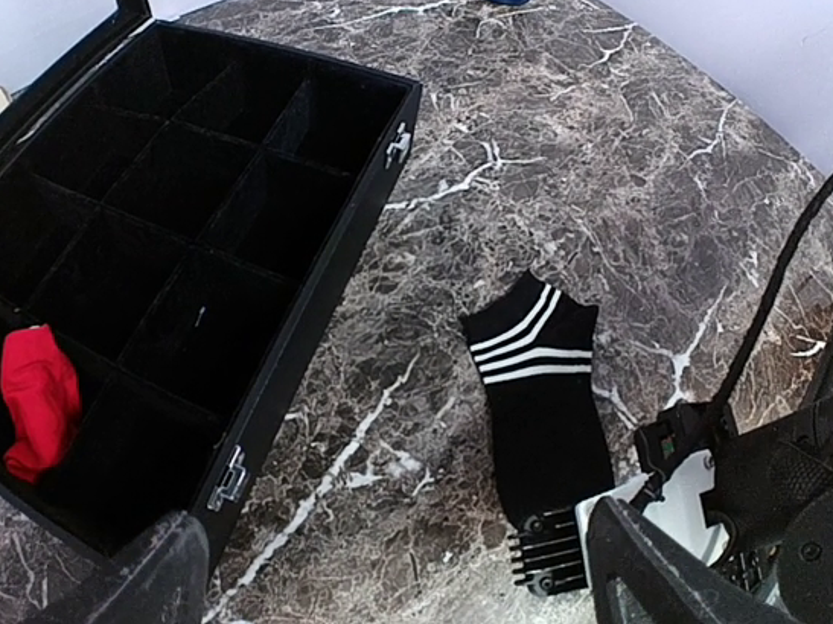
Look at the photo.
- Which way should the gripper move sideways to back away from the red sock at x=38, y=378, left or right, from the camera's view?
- right
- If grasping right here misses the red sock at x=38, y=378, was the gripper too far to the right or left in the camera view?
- right
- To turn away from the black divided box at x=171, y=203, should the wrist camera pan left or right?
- right
